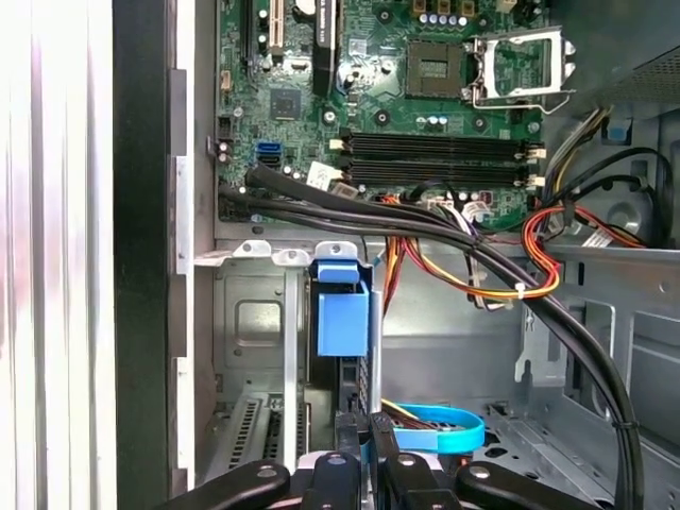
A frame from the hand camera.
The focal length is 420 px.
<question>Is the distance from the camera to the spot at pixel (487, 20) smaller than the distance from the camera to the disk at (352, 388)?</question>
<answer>no</answer>
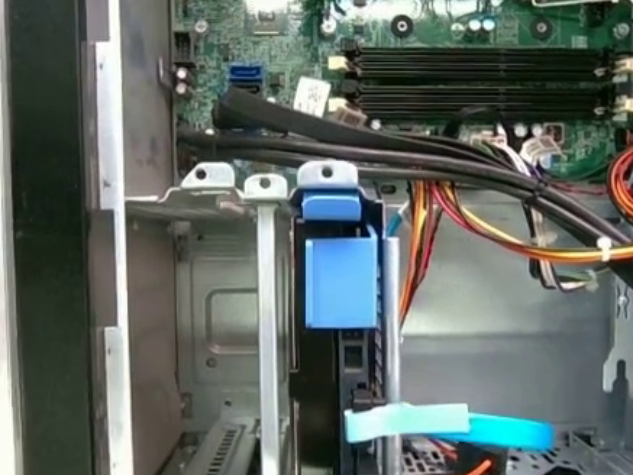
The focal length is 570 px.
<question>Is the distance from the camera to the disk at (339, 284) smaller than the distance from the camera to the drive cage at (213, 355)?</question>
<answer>yes</answer>
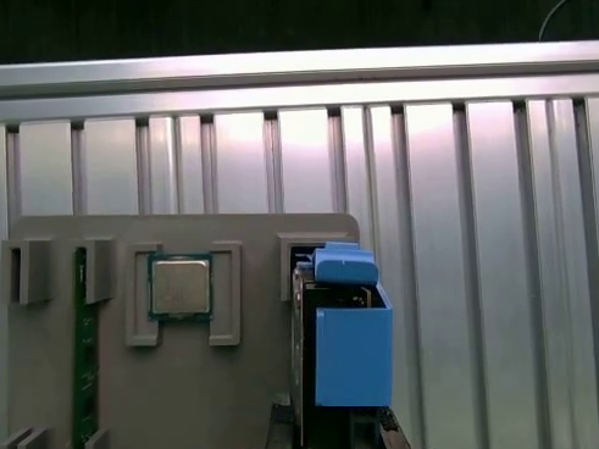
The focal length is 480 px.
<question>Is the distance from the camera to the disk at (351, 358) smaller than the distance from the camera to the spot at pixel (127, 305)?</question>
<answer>yes</answer>
